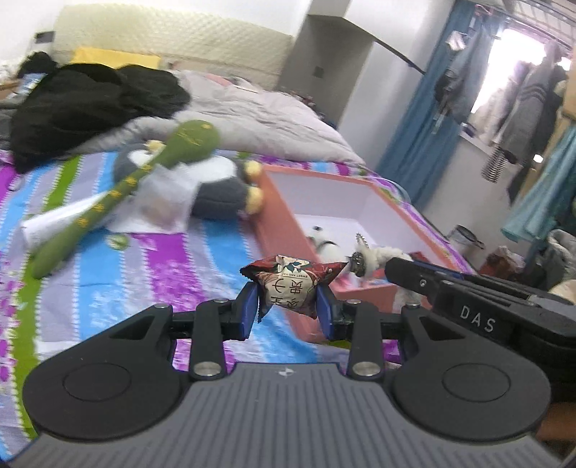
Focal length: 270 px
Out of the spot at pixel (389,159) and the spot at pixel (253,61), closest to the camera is the spot at pixel (253,61).
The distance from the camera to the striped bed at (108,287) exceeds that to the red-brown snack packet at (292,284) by 17 cm.
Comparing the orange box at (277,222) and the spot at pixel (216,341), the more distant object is the orange box at (277,222).
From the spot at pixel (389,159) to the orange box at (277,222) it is 240 cm.
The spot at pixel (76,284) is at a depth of 30 cm.
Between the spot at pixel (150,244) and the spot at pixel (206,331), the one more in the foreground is the spot at pixel (206,331).
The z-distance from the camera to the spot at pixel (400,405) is 5 cm.
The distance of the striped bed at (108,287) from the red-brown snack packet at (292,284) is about 32 cm.
